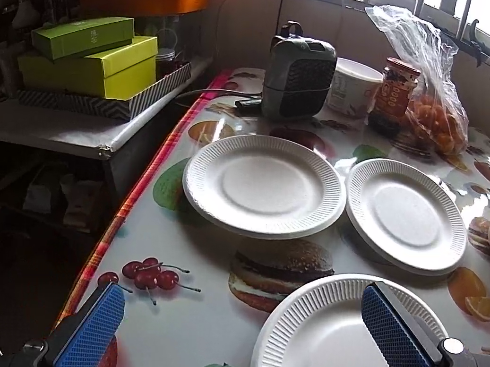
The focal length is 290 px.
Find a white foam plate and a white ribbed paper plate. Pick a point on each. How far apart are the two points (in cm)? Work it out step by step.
White foam plate: at (256, 186), depth: about 32.1 cm
White ribbed paper plate: at (398, 207), depth: about 31.4 cm
Offset across the image: about 17.4 cm
Depth offset = 32.1 - 31.4 = 0.7 cm
Straight-line distance = sqrt(offset across the image^2 + depth offset^2) = sqrt(17.4^2 + 0.7^2) = 17.4 cm
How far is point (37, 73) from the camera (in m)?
0.417
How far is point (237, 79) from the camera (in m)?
0.563
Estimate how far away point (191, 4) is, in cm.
51.9
